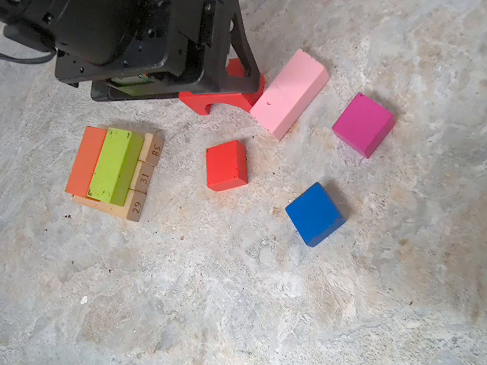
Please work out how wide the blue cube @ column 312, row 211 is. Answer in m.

about 0.029m

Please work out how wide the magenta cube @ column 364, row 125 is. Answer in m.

about 0.032m

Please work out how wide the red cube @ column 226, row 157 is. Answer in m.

about 0.033m

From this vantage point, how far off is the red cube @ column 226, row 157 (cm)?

about 26.9cm

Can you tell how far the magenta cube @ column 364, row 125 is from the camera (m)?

about 0.232m

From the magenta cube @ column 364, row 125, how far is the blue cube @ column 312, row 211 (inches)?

about 2.5in

